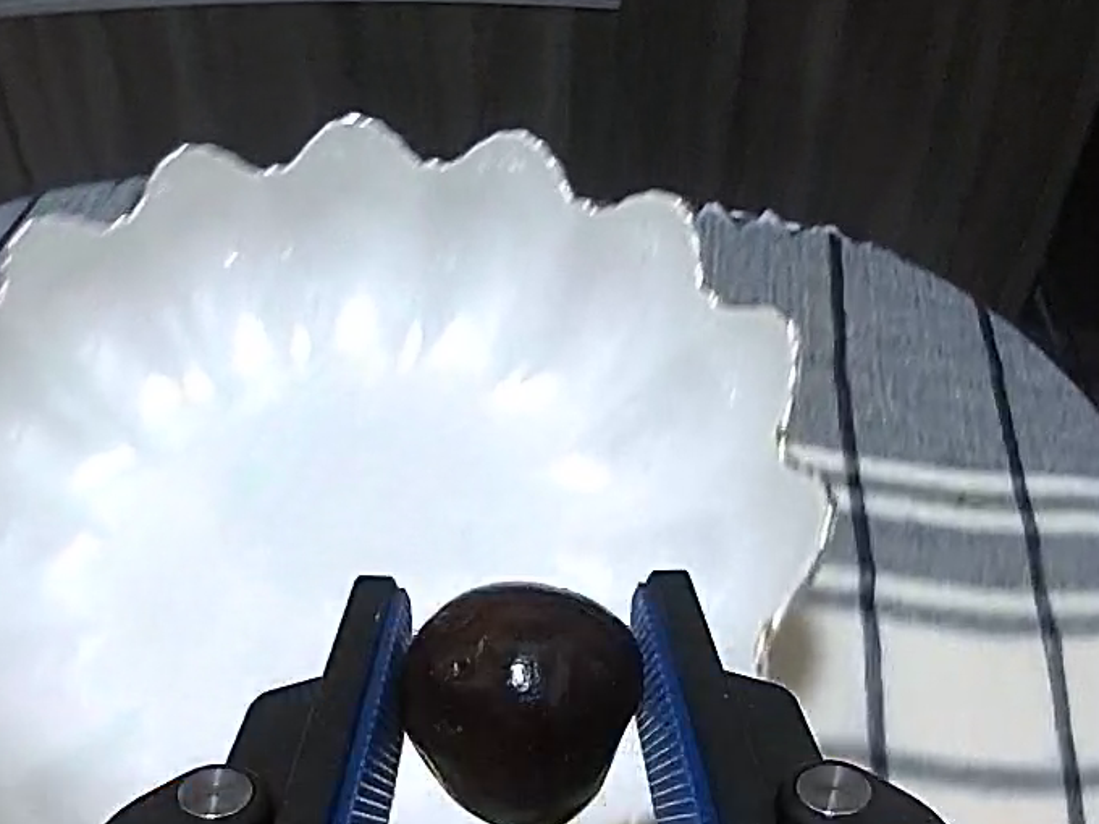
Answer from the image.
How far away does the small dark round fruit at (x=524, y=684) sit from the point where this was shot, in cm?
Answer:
around 10.3 cm
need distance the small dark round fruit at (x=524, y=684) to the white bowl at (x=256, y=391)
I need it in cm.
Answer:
around 26.3 cm
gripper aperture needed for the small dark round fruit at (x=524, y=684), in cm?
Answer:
around 2.6 cm
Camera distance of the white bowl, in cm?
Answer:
around 34.8 cm
